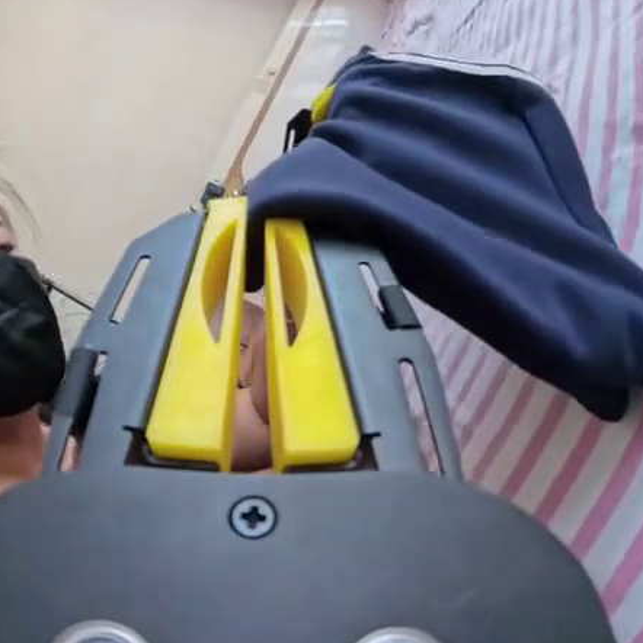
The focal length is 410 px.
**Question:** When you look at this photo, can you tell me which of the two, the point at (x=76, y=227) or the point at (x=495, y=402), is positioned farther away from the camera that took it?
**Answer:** the point at (x=76, y=227)

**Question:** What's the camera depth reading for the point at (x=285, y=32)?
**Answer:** ~2.01 m

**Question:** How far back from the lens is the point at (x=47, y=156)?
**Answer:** ~1.90 m

